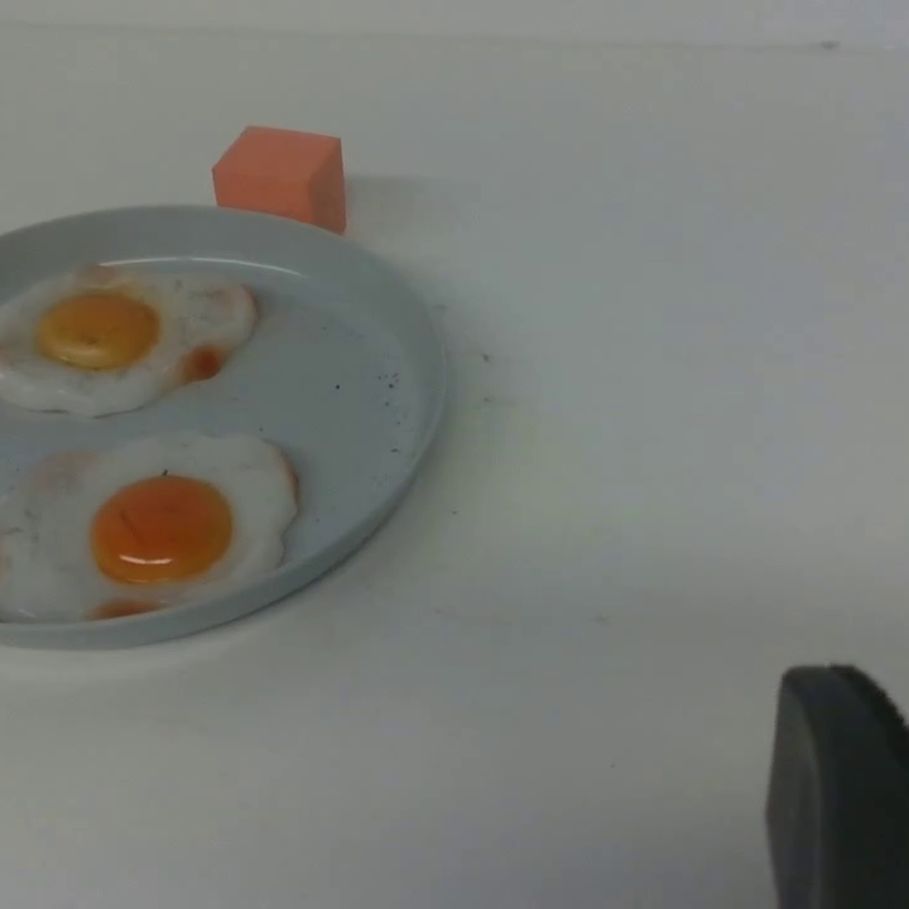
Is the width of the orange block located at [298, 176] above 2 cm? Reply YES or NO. YES
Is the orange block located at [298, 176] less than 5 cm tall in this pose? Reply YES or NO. YES
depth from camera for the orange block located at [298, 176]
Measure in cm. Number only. 38.5
